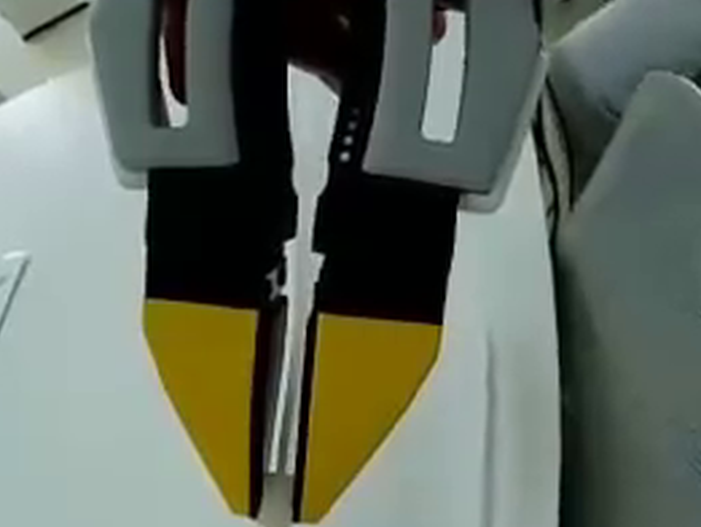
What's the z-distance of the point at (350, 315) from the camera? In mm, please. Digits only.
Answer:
99
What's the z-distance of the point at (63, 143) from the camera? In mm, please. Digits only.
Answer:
747
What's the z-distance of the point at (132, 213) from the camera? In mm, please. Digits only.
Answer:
583
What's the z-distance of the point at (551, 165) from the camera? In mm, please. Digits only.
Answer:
453
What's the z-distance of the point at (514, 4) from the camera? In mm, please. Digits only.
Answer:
85
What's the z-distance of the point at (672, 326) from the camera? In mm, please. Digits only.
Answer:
266
